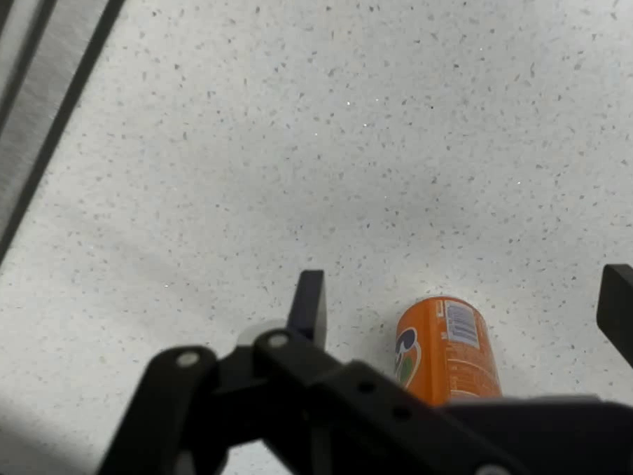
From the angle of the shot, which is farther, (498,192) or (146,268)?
(146,268)

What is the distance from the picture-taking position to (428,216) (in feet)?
1.005

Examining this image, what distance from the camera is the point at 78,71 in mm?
296

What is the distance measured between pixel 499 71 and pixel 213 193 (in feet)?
0.594

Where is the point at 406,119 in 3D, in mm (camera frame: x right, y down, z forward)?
(51, -67, 287)

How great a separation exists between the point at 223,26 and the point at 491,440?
262 millimetres

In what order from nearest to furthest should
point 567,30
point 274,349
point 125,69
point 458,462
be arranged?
point 458,462 < point 274,349 < point 567,30 < point 125,69

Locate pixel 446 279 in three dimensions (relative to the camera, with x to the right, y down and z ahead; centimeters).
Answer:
(8.3, 2.7, 32.1)

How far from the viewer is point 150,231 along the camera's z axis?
1.118ft

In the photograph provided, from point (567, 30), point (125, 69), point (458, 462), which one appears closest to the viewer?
point (458, 462)

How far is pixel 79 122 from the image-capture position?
318 millimetres

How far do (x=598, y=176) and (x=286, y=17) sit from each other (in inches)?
7.68

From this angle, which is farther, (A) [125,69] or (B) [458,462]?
(A) [125,69]

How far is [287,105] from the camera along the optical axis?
0.969ft

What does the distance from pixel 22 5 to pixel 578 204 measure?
324mm

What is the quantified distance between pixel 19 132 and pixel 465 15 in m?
0.259

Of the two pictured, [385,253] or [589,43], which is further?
[385,253]

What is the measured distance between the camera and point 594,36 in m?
0.253

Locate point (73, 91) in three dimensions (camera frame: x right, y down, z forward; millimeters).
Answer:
(-135, -82, 302)

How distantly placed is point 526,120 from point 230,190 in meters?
0.178

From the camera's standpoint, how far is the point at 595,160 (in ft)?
0.908

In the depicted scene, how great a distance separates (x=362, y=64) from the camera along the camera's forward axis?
0.280 metres

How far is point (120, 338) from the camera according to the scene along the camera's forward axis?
0.376 m
